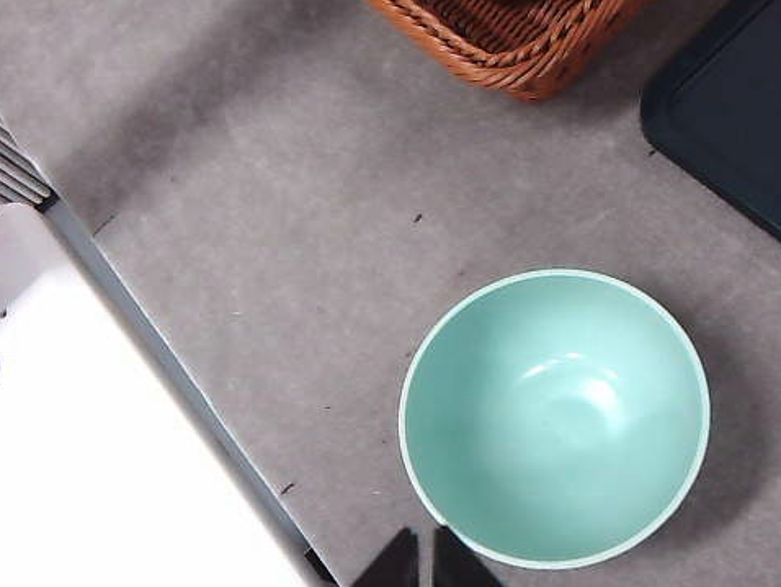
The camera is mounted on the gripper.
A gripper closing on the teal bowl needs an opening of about 11.1 cm.
